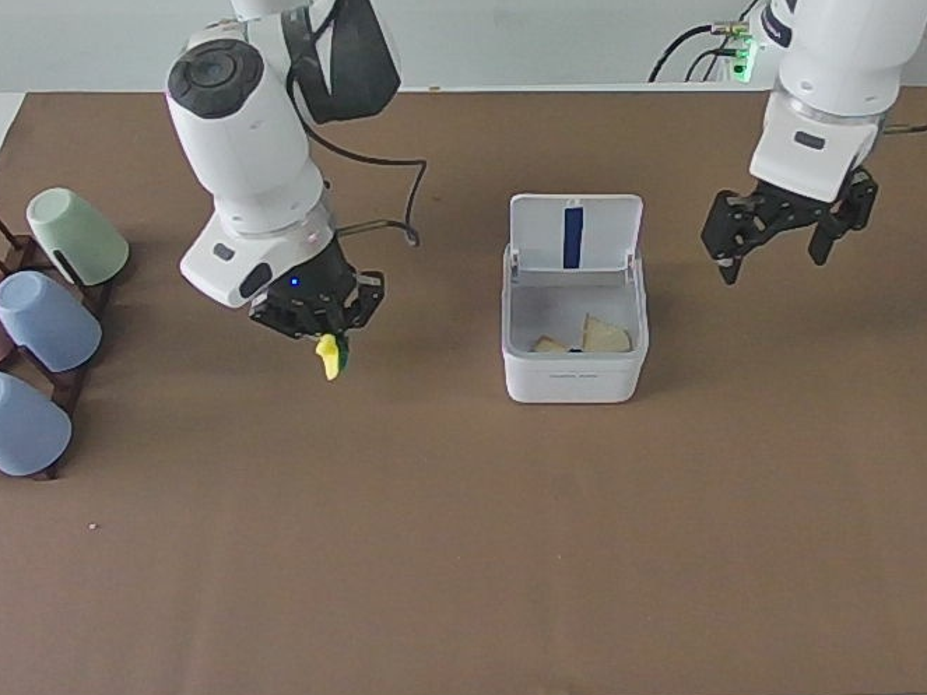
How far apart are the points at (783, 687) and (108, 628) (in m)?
0.63
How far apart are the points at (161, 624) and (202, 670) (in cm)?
6.3
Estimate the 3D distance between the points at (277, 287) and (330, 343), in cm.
11.7
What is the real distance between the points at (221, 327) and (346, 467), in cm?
23.8
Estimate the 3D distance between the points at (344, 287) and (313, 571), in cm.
28.8
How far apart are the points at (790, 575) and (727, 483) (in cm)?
10.7
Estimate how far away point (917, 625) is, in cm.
82.5
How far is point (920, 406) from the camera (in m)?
0.96
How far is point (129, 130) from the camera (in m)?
1.18
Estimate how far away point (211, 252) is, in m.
0.69
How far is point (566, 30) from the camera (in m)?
1.96
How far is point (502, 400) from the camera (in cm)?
95.3
